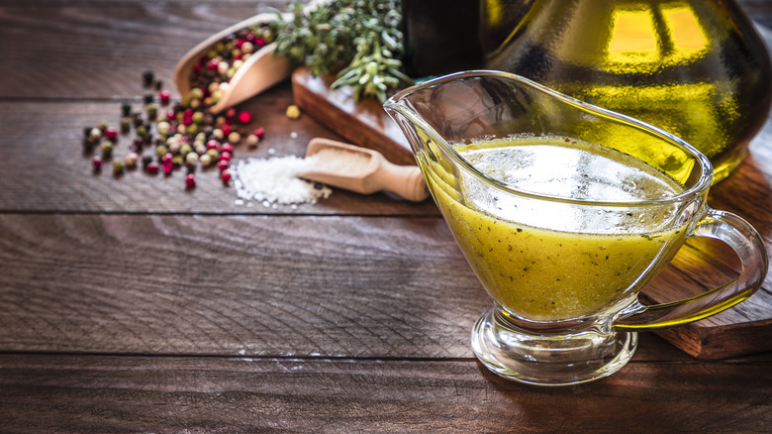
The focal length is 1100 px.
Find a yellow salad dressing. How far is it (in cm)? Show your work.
Position in the image: (569, 237)
Endpoints: (434, 199), (674, 249)
Size in the image = sqrt((674 - 434)^2 + (249 - 199)^2) = 245 px
Real size: about 10.8 cm
Depth = focal length * real size / size in the image = 1100 * 10.8 / 245 = 48.5 cm
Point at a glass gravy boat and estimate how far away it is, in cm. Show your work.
Position in the image: (565, 220)
Endpoints: (414, 86), (690, 321)
Size in the image = sqrt((690 - 414)^2 + (321 - 86)^2) = 362 px
Real size: about 16.6 cm
Depth = focal length * real size / size in the image = 1100 * 16.6 / 362 = 50.4 cm
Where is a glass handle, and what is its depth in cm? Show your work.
Position in the image: (719, 294)
Endpoints: (618, 328), (758, 235)
Size in the image = sqrt((758 - 618)^2 + (328 - 235)^2) = 168 px
Real size: about 7.3 cm
Depth = focal length * real size / size in the image = 1100 * 7.3 / 168 = 47.8 cm
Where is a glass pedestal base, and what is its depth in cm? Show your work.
Position in the image: (549, 353)
Endpoints: (472, 345), (628, 359)
Size in the image = sqrt((628 - 472)^2 + (359 - 345)^2) = 157 px
Real size: about 7.3 cm
Depth = focal length * real size / size in the image = 1100 * 7.3 / 157 = 51.1 cm
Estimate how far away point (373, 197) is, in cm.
66.6
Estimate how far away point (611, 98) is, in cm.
58.1
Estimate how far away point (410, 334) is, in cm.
54.2
